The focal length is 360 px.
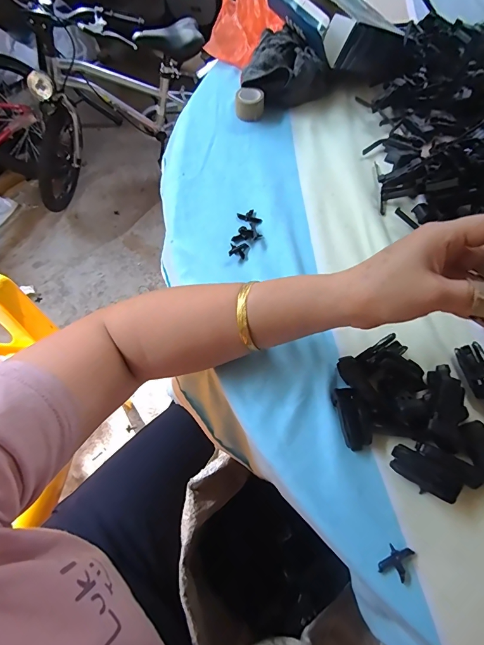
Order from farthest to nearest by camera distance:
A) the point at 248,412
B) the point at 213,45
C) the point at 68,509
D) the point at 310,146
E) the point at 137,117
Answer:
the point at 137,117, the point at 213,45, the point at 68,509, the point at 310,146, the point at 248,412

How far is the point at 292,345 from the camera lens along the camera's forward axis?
1.061ft

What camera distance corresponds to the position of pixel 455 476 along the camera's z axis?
257 millimetres

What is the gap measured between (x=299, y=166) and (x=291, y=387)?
277mm

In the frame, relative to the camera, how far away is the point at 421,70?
0.512 metres

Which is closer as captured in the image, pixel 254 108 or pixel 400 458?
pixel 400 458

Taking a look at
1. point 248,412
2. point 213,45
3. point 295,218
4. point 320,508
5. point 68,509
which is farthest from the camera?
point 213,45

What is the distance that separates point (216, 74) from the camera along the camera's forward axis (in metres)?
0.539

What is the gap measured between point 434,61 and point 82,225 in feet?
4.695

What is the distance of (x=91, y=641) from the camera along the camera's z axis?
19.6 centimetres

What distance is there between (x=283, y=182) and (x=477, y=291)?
0.265 m

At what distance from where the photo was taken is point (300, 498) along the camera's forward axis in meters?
0.271

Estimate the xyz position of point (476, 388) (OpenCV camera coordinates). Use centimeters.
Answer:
(19.6, 5.5, 29.7)

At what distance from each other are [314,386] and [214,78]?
49.0 cm

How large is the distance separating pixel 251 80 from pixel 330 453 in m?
0.468

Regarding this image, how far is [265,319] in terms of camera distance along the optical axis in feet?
0.865

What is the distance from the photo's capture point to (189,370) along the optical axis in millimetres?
309

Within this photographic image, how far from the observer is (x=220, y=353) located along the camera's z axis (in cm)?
29.4

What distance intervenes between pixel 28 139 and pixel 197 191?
1678 mm

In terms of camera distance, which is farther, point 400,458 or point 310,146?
point 310,146

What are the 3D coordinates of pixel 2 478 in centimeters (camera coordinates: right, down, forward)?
(-12.9, 8.4, 19.2)

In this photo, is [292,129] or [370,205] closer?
[370,205]

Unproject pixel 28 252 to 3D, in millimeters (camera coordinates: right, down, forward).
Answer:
(-891, -292, 1490)
